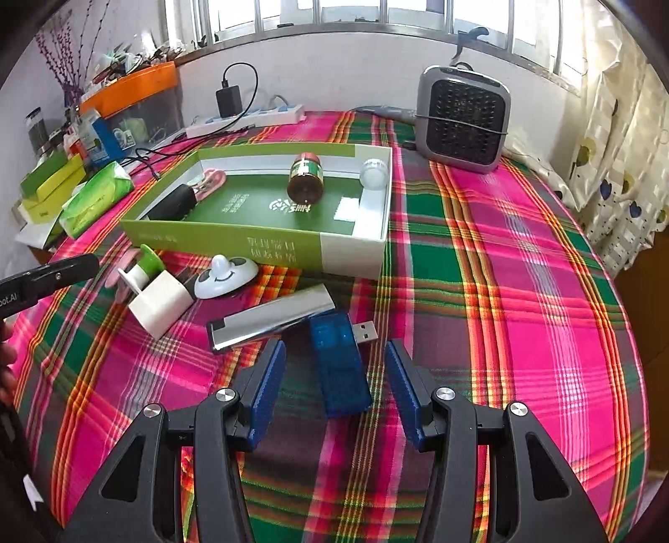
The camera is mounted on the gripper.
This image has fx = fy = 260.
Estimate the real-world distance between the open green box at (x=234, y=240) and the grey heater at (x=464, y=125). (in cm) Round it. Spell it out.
Twenty-eight centimetres
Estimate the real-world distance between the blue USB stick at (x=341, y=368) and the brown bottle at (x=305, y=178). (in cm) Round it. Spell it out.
Sixteen centimetres
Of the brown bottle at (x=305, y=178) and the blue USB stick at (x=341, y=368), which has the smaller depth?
The blue USB stick
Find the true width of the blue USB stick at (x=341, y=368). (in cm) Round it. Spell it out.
Two centimetres
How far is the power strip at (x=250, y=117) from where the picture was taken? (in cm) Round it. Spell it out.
Forty centimetres
